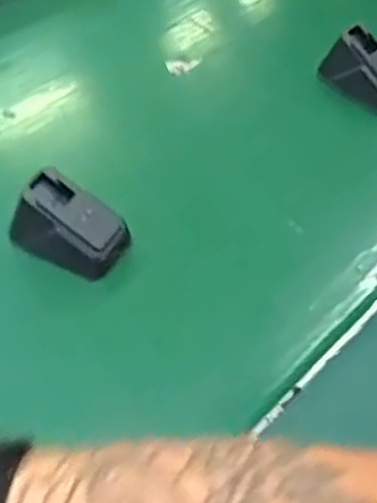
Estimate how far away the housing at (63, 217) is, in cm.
46.4
